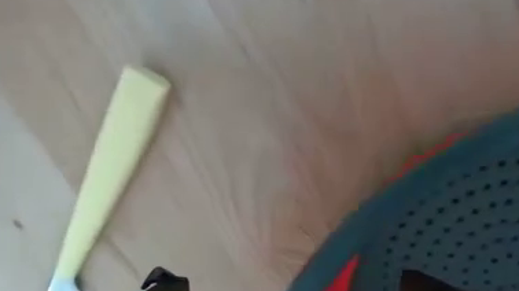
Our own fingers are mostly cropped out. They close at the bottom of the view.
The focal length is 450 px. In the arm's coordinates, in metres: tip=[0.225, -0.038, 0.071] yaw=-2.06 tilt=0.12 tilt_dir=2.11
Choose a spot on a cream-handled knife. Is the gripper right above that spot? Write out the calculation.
Cream-handled knife: at (106, 183)
Where the gripper would land: (289, 166)
Offset right in the image ≈ -0.079 m
Offset up in the image ≈ -0.008 m
Image right, in the arm's axes = (cos(yaw), sin(yaw)) = (cos(-2.06), sin(-2.06)) = (-0.470, -0.883)
Image up, in the arm's axes = (-sin(yaw), cos(yaw)) = (0.883, -0.470)
Move = offset right · image right + offset up · image up = -0.079 · (-0.470, -0.883) + (-0.008) · (0.883, -0.470) = (0.030, 0.074) m
Goal = tip + move = (0.225, -0.038) + (0.030, 0.074) = (0.255, 0.036) m
Length of the move = √(0.030² + 0.074²) = 0.080 m
Lined up (within 0.02 m)? 0.080 ≥ 0.02, so no
